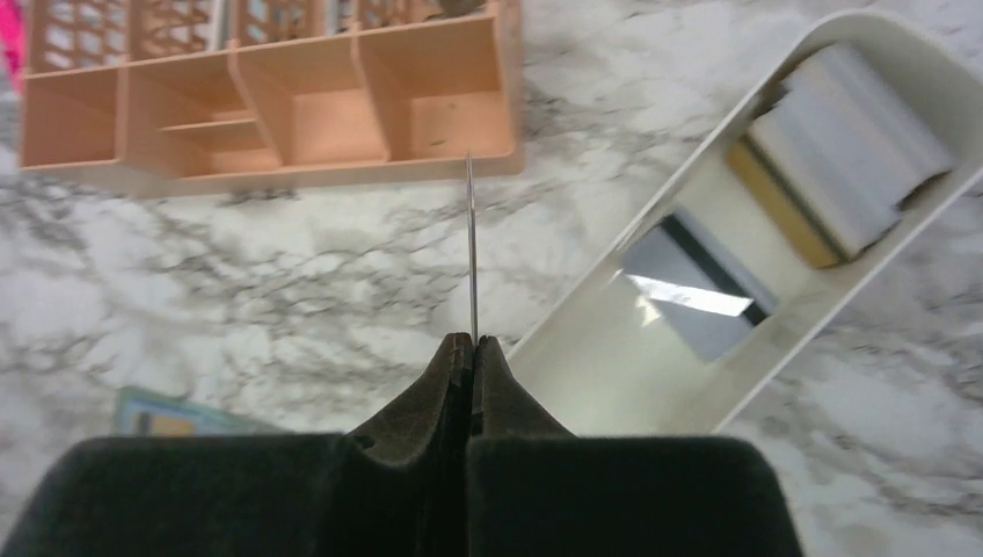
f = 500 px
- Robot gripper fingers open to 100 mm: is the dark card narrow enough to fit between them?
- yes
- Which horizontal direction should the dark card be moved so that it is in the centre of the image, not off to one side?
- left
- Toward the dark card @ (689, 290), how far does the tray @ (603, 360) need to go in each camera direction: left/right, up/down, forward/back? A rough figure will do.
- right by 52 mm, then up by 45 mm, then back by 11 mm
